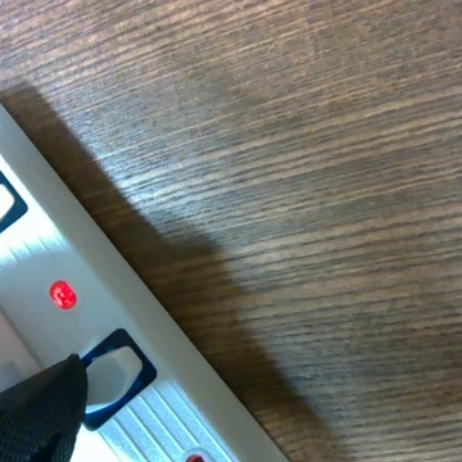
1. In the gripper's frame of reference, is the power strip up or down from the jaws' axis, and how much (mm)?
Up 22 mm.
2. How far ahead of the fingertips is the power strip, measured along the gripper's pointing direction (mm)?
Roughly 18 mm.
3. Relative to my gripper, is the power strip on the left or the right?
Left.
